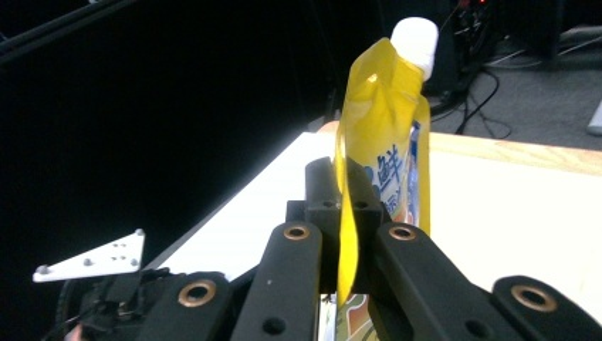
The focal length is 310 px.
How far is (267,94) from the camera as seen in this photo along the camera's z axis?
124.3 cm

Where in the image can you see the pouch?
[386, 121]

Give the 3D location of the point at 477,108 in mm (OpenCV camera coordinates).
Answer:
(903, -317, 1553)

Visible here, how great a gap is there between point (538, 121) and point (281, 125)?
111.8 cm

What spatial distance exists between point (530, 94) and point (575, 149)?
4.637 ft

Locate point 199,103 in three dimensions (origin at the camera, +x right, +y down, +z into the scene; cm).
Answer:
(-34.2, -23.3, 105.0)

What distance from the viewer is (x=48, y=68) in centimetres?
76.5

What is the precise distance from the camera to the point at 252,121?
1.22 m

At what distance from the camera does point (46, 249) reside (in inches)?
32.56

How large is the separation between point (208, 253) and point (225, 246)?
1.05 inches

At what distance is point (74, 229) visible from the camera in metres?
0.86

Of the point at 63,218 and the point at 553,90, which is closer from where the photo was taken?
the point at 63,218

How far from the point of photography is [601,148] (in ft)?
3.66

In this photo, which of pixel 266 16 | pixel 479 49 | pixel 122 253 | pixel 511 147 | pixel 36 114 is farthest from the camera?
pixel 479 49

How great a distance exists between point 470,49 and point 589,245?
180.0 centimetres

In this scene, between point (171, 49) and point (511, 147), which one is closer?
point (511, 147)

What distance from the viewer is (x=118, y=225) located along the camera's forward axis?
945 millimetres

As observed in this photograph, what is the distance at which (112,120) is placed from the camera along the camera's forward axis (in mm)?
879
